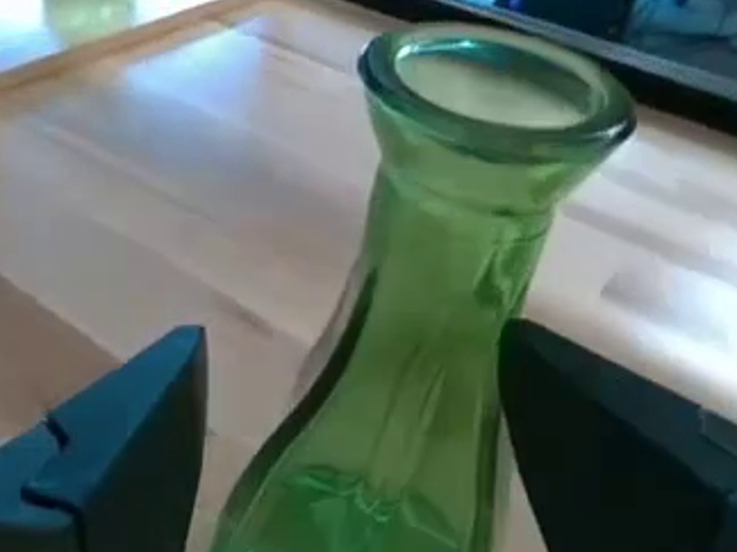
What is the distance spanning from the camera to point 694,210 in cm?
33.6

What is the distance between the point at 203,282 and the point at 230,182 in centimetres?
6.3

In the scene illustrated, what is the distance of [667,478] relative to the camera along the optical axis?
7.0 centimetres

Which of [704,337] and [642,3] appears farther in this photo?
[642,3]

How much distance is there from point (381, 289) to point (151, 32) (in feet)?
1.115

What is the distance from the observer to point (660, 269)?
11.71 inches

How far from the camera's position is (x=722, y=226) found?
1.081 ft

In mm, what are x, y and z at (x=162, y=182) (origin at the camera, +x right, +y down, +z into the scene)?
(-83, -37, 287)

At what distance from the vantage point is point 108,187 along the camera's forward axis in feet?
0.911

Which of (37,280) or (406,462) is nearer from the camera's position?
(406,462)

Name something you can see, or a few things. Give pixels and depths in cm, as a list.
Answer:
- green vase (421, 364): 10.9 cm

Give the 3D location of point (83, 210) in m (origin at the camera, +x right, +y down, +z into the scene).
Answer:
(-0.106, -0.024, 0.264)

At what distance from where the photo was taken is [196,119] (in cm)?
33.0

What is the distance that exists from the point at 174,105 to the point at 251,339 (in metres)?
0.157

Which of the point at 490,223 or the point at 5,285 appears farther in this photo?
the point at 5,285

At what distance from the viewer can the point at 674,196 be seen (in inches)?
13.56

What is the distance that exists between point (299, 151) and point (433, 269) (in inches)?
9.15

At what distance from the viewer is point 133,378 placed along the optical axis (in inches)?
3.24
